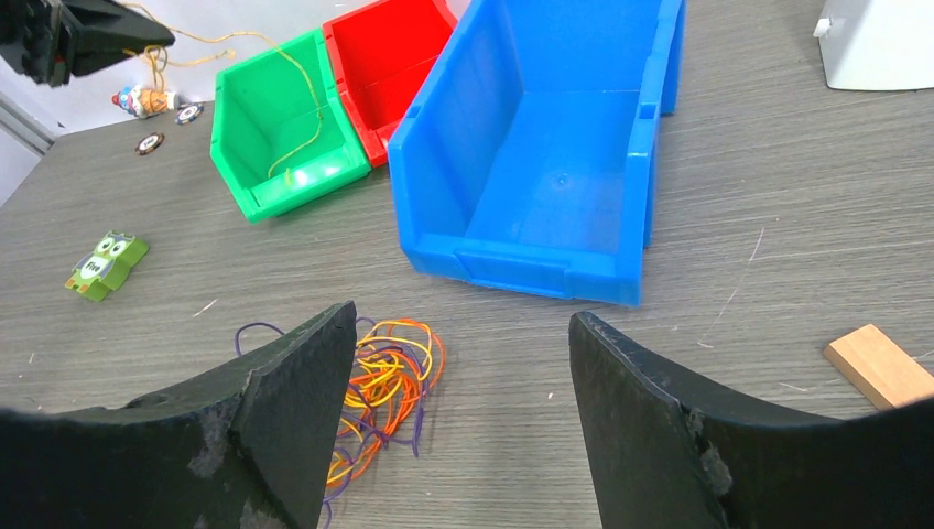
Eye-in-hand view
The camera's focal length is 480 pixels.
Horizontal move in the image needed to bring the small tan block near [883, 371] to the blue bin near [523, 143]: left.
In image terms, the vertical direction the blue bin near [523, 143] must move to reach the small tan block near [883, 371] is down.
Pushing the small tan block near [883, 371] to the blue bin near [523, 143] moves it, in depth from the camera, farther
